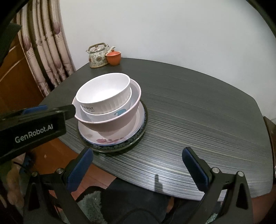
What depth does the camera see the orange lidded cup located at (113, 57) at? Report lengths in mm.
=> 465 mm
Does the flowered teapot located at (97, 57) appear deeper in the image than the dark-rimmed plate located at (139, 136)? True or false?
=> true
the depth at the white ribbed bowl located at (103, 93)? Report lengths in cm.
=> 23 cm
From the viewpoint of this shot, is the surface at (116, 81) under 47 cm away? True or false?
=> true
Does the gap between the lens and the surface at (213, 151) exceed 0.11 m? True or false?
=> true
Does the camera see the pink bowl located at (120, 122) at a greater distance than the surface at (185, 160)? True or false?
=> true
